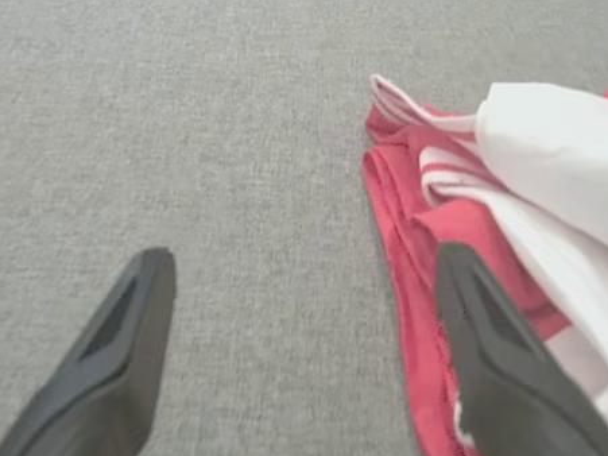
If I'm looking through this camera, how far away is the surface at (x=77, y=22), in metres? 0.285 metres
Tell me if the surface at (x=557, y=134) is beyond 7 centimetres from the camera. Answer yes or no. yes
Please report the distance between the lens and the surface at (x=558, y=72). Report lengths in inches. 10.7 inches
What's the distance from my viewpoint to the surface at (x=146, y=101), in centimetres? 24.1 centimetres
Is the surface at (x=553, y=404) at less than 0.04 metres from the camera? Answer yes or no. no
